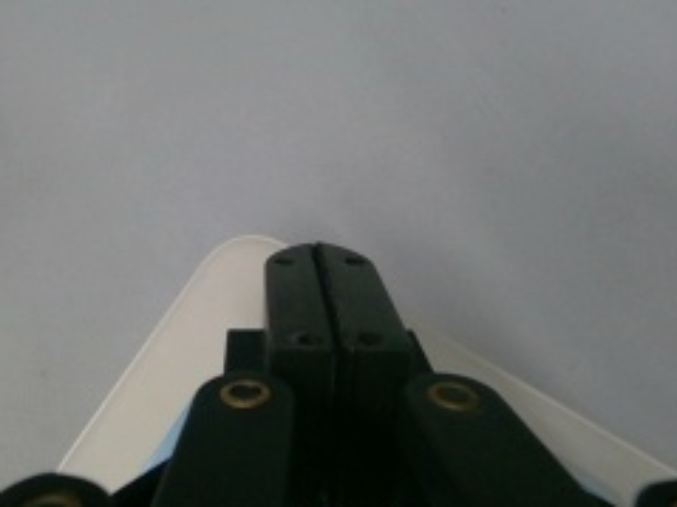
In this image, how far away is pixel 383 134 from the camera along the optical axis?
0.156 m

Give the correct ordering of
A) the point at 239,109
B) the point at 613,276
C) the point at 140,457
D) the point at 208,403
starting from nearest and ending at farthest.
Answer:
the point at 208,403 < the point at 140,457 < the point at 613,276 < the point at 239,109

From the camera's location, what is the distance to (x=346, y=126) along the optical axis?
6.22 inches

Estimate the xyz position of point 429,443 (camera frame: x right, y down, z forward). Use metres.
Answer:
(0.009, 0.019, 0.065)

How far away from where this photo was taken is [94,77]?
173 mm

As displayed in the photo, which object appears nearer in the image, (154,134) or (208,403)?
(208,403)

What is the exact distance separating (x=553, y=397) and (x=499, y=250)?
33 millimetres

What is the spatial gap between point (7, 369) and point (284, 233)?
79mm

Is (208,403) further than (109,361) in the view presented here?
No

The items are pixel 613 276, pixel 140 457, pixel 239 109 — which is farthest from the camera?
pixel 239 109

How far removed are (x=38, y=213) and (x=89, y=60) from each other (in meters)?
0.050

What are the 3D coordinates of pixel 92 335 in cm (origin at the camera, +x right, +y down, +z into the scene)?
(-6.1, 2.1, 14.7)

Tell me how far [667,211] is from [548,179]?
0.024 metres

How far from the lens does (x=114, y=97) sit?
6.68 inches

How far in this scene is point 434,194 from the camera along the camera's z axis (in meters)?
0.149

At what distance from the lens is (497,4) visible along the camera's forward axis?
165 mm

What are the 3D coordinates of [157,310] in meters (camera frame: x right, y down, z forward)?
(-0.045, 0.014, 0.147)

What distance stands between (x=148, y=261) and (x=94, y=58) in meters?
0.069

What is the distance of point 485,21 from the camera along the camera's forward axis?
6.44 inches

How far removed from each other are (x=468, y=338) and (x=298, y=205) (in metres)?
0.050

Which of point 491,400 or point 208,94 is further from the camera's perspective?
point 208,94

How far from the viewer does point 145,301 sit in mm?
148

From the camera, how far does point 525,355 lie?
136 mm
